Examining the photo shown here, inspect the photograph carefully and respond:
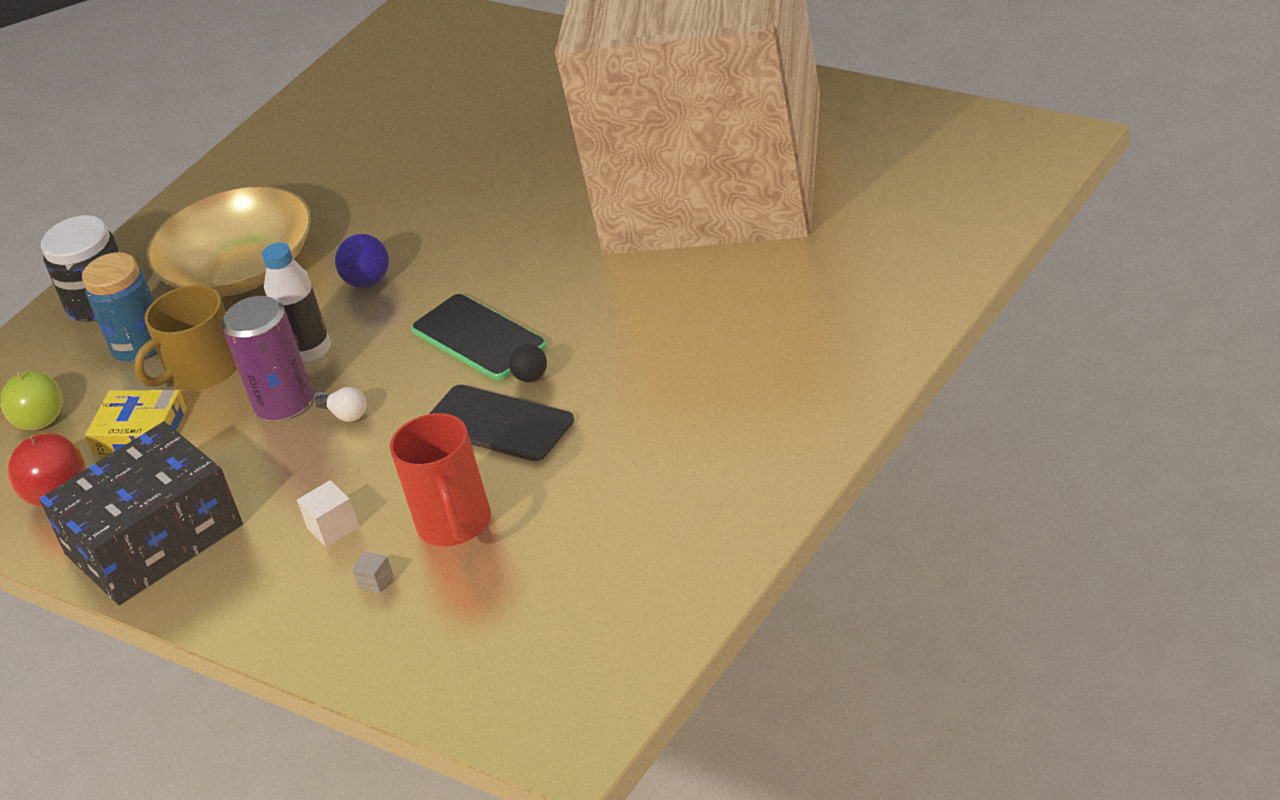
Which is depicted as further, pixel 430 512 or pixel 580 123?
pixel 580 123

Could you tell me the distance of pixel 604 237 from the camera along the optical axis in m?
2.568

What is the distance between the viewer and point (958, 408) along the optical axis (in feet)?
11.019

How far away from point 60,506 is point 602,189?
2.176 feet

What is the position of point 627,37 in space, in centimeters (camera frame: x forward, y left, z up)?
(241.5, 1.3, 37.3)

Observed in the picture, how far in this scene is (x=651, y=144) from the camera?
8.140 ft

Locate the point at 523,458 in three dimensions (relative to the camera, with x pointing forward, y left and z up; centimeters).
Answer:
(234.1, 11.6, -5.8)

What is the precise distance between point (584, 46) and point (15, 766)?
4.497ft

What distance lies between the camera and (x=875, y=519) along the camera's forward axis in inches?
126.58

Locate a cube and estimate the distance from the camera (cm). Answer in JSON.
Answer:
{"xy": [372, 571], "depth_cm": 221.8}

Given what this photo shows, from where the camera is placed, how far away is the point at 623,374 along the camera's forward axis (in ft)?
7.929

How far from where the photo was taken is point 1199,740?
282.4cm

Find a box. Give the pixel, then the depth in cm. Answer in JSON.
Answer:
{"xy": [141, 512], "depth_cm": 226.2}

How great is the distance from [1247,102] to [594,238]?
160.6 cm

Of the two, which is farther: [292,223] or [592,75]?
[292,223]

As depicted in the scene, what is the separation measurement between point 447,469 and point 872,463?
1.342 ft

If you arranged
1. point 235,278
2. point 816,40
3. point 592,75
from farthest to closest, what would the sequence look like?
point 816,40 → point 235,278 → point 592,75

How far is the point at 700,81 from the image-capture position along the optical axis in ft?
7.952

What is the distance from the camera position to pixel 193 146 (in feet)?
14.042
